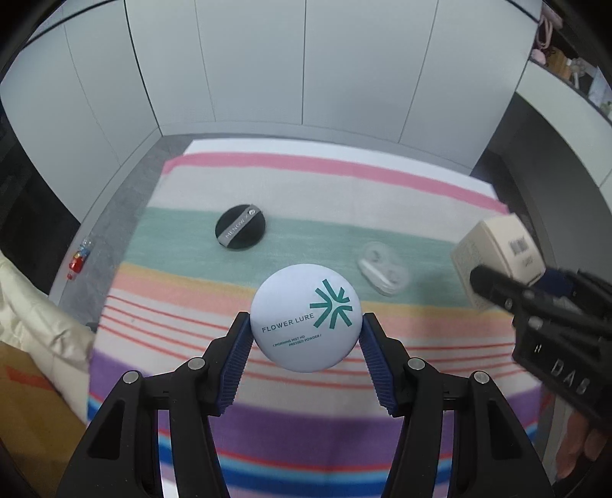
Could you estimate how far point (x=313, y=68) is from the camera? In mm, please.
730mm.
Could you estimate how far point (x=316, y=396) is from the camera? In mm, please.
174mm.
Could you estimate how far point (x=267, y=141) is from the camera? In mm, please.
328mm.
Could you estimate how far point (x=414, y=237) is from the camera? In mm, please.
252mm.
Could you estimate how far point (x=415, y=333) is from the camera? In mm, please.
200mm.
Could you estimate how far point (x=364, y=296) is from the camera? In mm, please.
218mm.
